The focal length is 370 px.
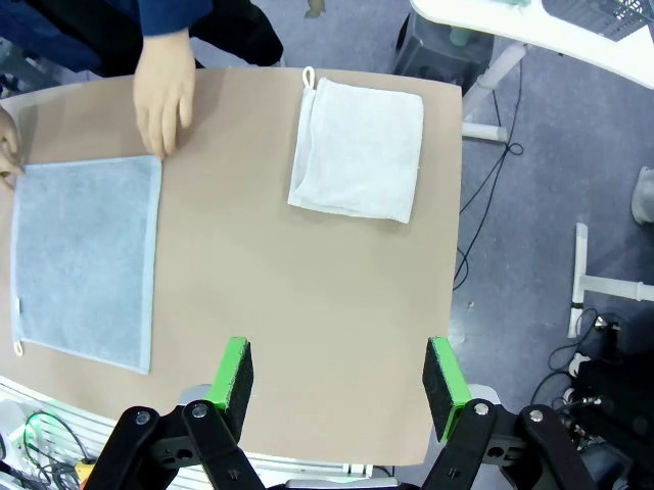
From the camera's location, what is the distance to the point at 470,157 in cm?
138.5

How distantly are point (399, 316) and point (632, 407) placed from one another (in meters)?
1.137

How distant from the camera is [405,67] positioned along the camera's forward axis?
1.120 metres

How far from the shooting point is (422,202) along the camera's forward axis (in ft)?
1.671

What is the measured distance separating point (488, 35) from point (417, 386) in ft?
3.470

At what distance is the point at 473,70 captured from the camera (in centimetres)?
101.6

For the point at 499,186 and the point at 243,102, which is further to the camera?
the point at 499,186

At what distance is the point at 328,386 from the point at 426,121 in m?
0.412

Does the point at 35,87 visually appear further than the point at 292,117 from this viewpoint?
Yes

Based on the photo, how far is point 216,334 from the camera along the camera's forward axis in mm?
518

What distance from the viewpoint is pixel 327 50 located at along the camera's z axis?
1394 millimetres

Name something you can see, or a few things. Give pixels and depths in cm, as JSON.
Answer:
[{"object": "cream-white towel", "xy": [358, 148], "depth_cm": 48.4}, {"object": "pale grey-blue towel", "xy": [83, 256], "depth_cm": 52.3}]

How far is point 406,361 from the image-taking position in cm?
51.1

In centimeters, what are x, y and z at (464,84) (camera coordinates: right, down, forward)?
(46.4, -57.6, 111.6)

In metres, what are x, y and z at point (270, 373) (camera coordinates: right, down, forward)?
(-0.084, 0.175, 0.517)

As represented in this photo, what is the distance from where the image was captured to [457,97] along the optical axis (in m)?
0.509

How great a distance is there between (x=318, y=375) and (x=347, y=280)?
0.474ft

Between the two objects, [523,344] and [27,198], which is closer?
[27,198]
